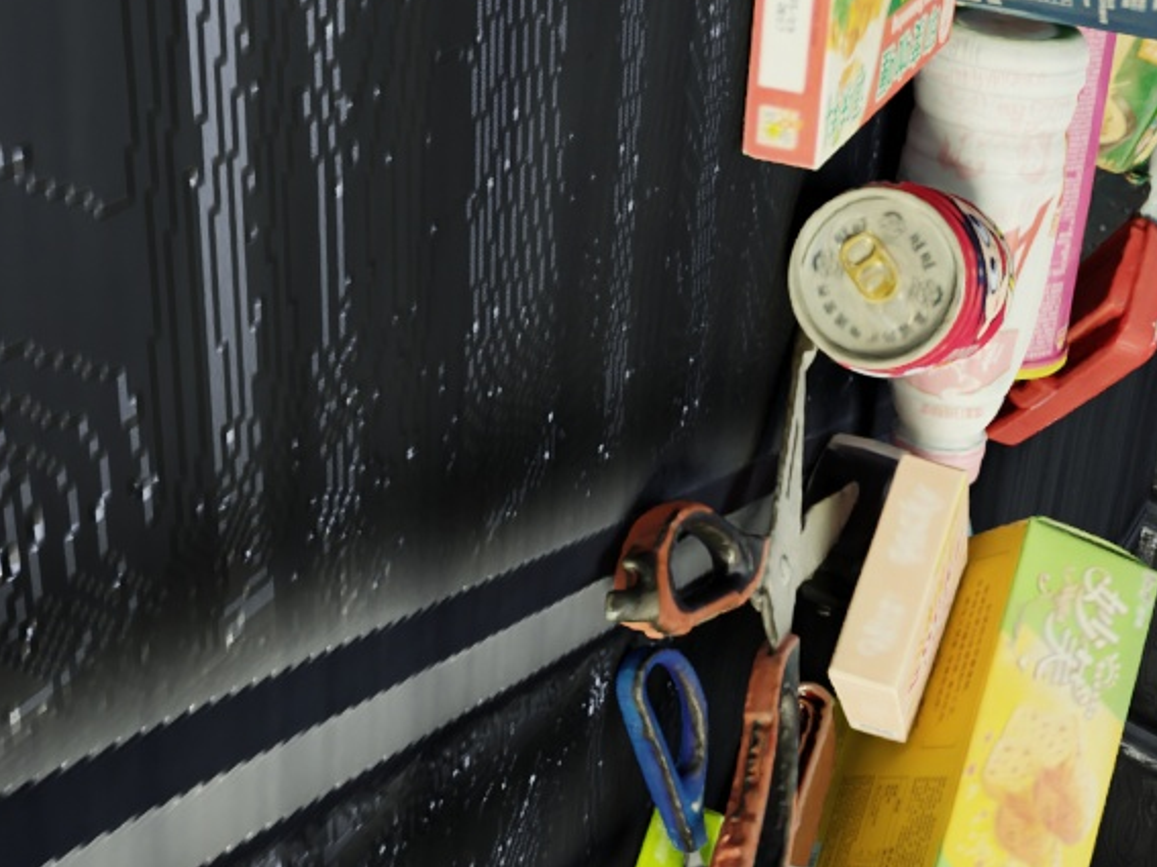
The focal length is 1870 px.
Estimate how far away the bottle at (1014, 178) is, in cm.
76.6
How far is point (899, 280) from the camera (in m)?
0.62
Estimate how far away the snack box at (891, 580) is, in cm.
72.0
